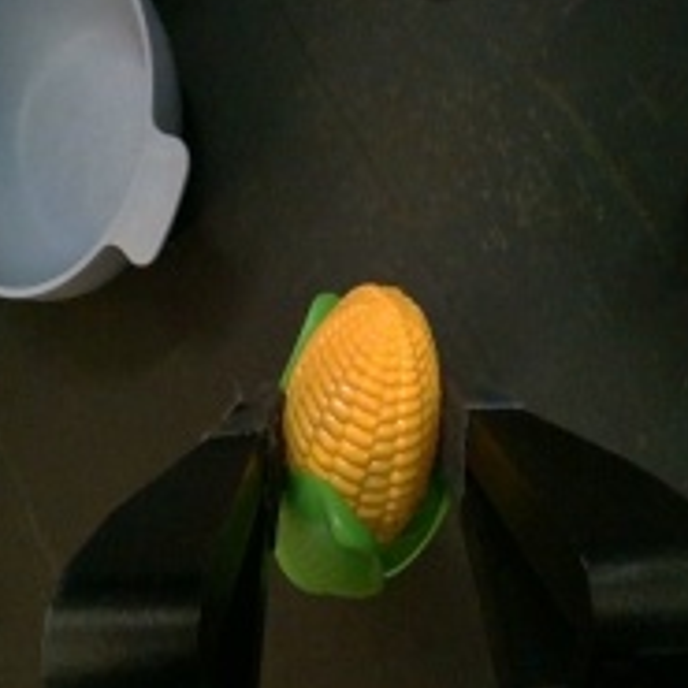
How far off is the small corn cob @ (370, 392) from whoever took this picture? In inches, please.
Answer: ~4.7 in.
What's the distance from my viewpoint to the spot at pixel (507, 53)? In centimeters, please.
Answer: ~26.7 cm.
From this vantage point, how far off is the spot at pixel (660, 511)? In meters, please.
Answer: ~0.081 m.
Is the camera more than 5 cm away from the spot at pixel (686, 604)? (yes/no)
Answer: Yes.
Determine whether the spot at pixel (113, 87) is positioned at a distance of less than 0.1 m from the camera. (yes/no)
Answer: No.
